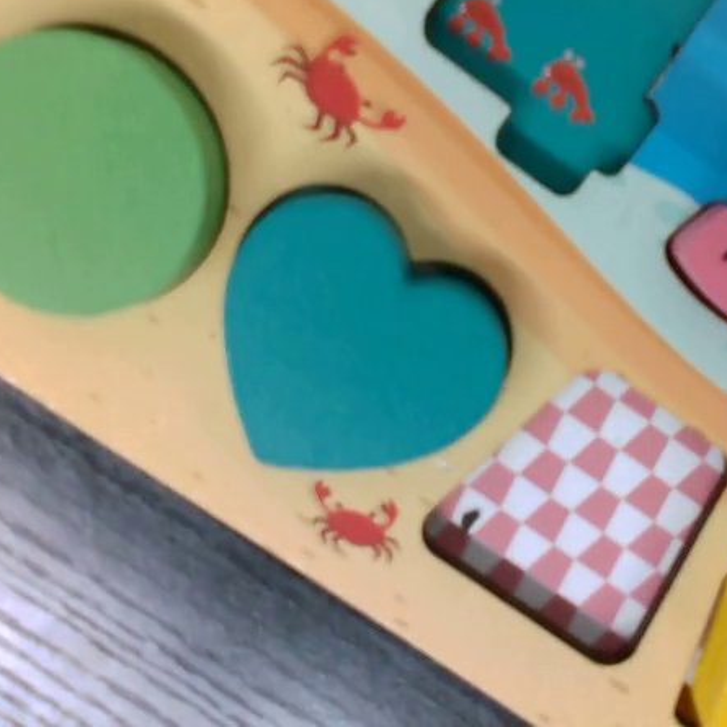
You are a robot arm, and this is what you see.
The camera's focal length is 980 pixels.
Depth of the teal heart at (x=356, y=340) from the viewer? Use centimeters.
12.0 centimeters

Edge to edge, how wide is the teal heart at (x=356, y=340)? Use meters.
0.035 meters

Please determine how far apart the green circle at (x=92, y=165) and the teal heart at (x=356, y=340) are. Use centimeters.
3.7 centimeters

